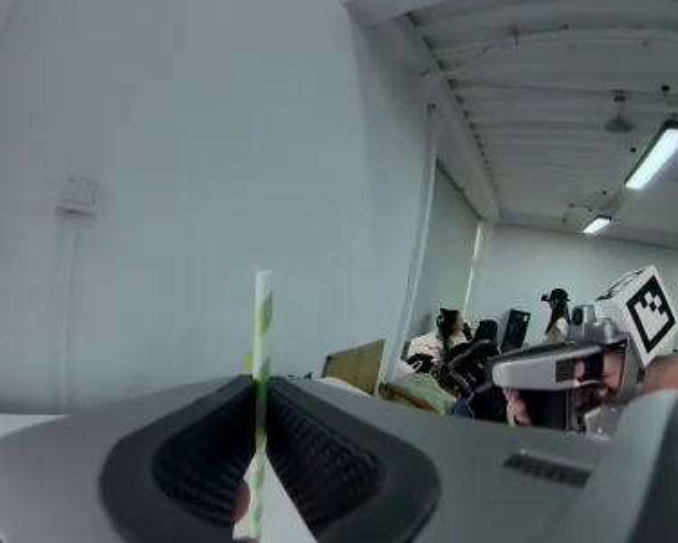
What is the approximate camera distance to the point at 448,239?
3.466m

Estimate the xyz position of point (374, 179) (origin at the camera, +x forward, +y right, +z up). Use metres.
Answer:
(1.344, 0.186, 0.453)

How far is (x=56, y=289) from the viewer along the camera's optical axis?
37.1 centimetres

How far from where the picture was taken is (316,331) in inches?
45.58

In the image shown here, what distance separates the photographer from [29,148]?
273mm

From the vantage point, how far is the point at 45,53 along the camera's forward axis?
0.236m

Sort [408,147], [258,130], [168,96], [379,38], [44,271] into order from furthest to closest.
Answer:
[408,147] → [379,38] → [258,130] → [168,96] → [44,271]

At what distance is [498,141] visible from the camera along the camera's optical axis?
8.959ft

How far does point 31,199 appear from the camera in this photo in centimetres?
29.8

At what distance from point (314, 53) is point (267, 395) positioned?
116.7 centimetres

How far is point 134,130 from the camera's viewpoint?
1.464 feet

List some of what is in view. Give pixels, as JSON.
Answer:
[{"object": "green-and-white striped straw", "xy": [262, 332]}]

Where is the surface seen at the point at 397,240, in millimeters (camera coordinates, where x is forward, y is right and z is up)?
(1702, 360, 184)

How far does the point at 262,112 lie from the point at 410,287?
1565mm

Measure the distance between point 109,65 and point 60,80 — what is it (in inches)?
4.55

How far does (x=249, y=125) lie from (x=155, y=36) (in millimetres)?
354

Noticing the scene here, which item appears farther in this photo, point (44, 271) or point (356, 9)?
point (356, 9)

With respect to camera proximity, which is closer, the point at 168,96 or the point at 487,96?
the point at 168,96
